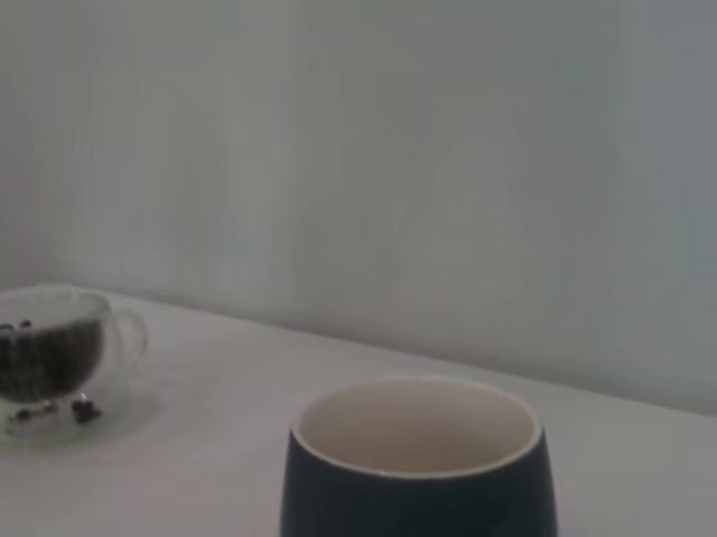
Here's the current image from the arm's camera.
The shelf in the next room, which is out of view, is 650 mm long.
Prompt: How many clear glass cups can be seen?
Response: One

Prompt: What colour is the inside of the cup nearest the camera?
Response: Off-white

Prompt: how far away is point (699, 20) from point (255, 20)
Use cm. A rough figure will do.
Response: 33

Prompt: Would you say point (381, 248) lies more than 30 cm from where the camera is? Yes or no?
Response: Yes

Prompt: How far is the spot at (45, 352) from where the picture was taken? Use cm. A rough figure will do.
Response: 38

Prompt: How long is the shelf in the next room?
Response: 650 mm

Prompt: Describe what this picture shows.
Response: A dark-sided cup with a pale interior stands in the foreground on a white surface, with a clear glass cup holding something dark at the left and a plain pale wall behind.

